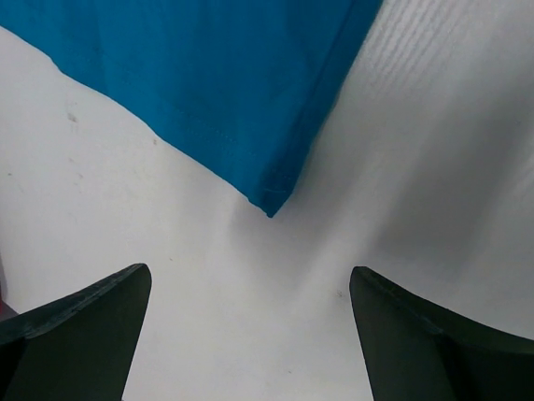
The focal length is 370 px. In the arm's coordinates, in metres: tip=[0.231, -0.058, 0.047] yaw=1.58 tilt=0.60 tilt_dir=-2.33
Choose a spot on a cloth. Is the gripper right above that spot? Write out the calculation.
Cloth: pixel (234, 79)
Going straight down, the gripper lands at: (285, 234)
Error right in the image ≈ -0.023 m
Error up in the image ≈ 0.070 m
Image right, in the arm's axes = (cos(yaw), sin(yaw)) = (cos(1.58), sin(1.58)) = (-0.009, 1.000)
Image up, in the arm's axes = (-sin(yaw), cos(yaw)) = (-1.000, -0.009)
Move = error right * image right + error up * image up = -0.023 * (-0.009, 1.000) + 0.070 * (-1.000, -0.009) = (-0.070, -0.024) m
New position = tip + move = (0.231, -0.058) + (-0.070, -0.024) = (0.161, -0.082) m
Length of the move = sqrt((-0.070)^2 + (-0.024)^2) = 0.074 m
Lined up (within 0.02 m)? 0.074 >= 0.02, so no
